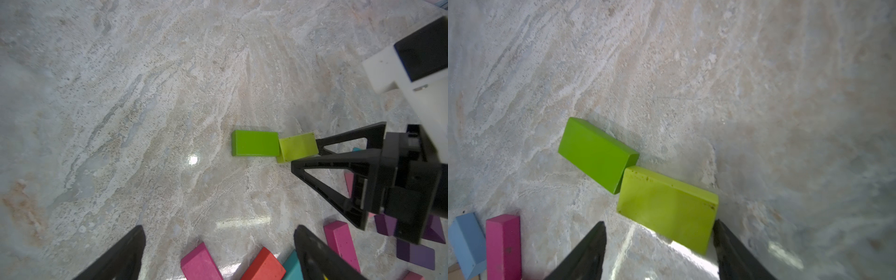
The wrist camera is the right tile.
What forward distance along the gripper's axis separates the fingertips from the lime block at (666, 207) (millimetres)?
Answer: approximately 5 mm
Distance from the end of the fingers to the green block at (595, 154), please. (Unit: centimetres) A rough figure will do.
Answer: approximately 7 cm
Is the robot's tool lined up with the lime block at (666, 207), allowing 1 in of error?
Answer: yes
